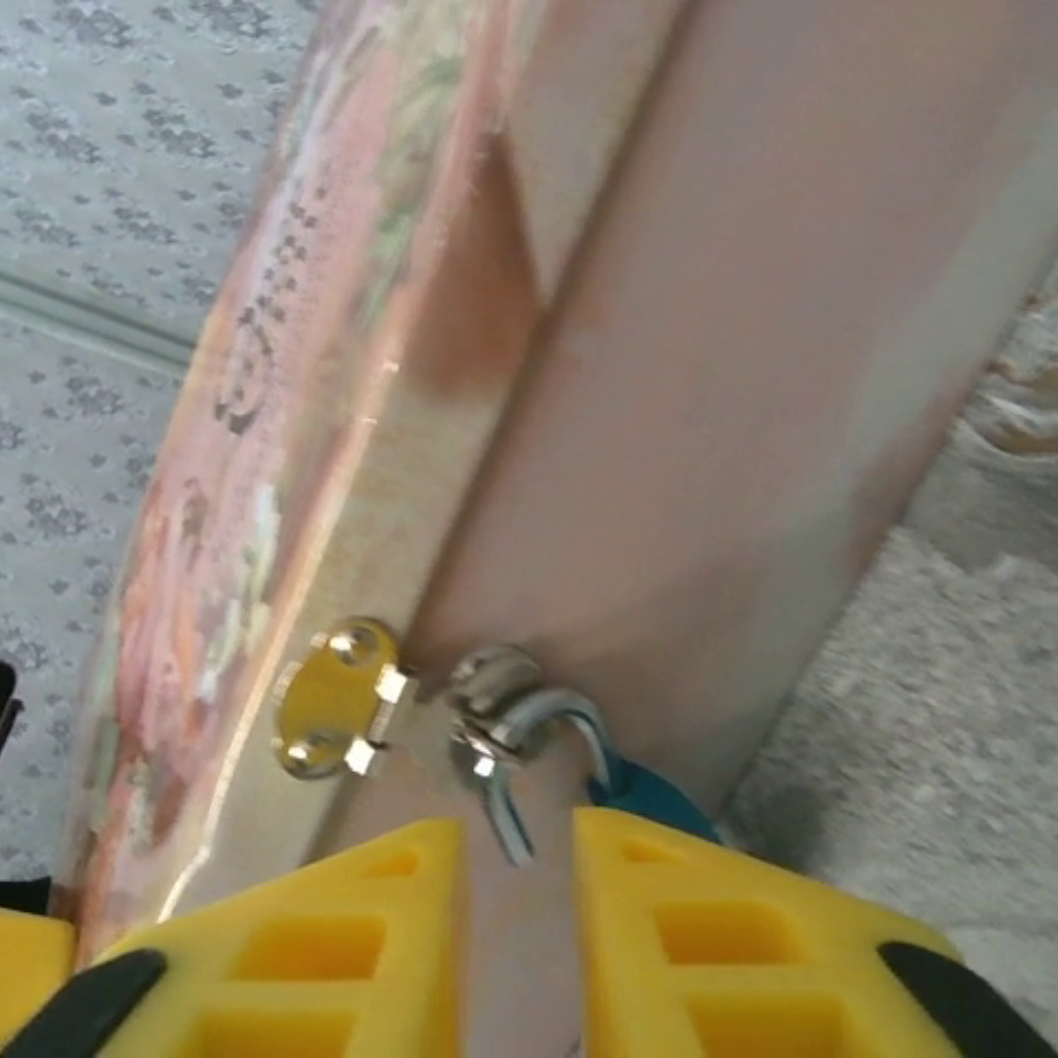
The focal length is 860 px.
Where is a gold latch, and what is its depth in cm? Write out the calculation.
Pixel: (340, 693)
Edge pixels: (282, 680), (388, 718)
Apparent size = √((388 - 282)² + (718 - 680)²) = 113 px
Actual size ≈ 1.4 cm
Depth = focal length · actual size / apparent size = 860 · 1.4 / 113 = 10.7 cm
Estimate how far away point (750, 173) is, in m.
0.100
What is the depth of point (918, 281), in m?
0.116
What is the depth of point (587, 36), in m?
0.085
